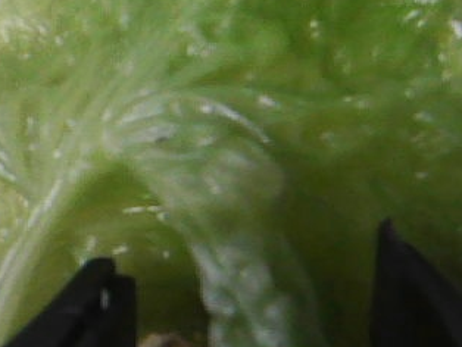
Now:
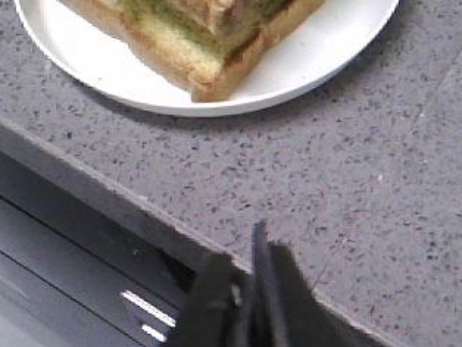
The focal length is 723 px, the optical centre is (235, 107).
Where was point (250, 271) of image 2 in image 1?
on the gripper
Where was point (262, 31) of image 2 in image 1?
out of view
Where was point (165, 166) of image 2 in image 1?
out of view
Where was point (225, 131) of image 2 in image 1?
out of view
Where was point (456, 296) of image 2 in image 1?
out of view
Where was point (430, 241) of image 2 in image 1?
out of view
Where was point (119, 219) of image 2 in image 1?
out of view
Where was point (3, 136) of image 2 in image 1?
out of view
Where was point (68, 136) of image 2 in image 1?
out of view
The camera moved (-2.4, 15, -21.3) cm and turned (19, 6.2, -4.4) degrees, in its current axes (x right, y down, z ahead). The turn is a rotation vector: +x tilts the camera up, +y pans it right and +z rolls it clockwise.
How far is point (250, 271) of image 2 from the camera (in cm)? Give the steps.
Same point in image 1: it moves with the camera, so can't triangulate
Depth by eye ≈ 10.3 cm
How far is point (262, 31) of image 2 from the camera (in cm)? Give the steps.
Same point in image 1: out of view, so can't triangulate
Depth by eye ≈ 31.1 cm
